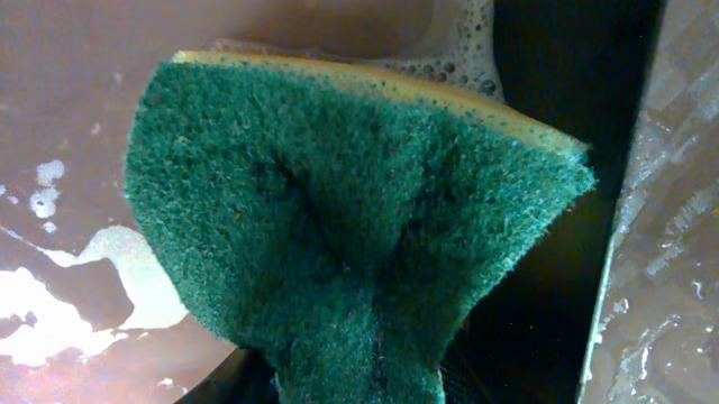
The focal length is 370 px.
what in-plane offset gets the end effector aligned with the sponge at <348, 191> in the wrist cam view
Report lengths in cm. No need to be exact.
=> Correction is 0 cm to the left and 4 cm up.
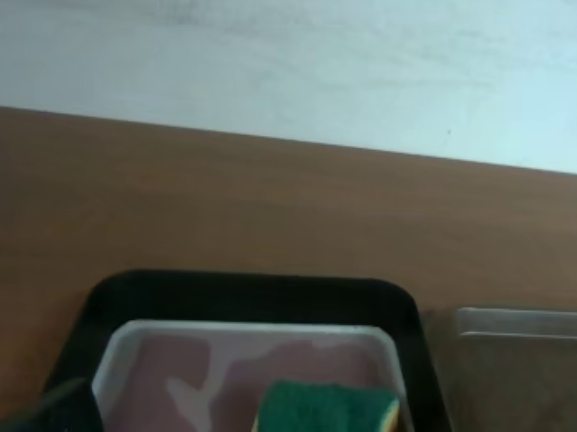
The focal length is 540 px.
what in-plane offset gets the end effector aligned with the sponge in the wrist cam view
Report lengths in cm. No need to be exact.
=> Correction is 2 cm to the left and 13 cm down.
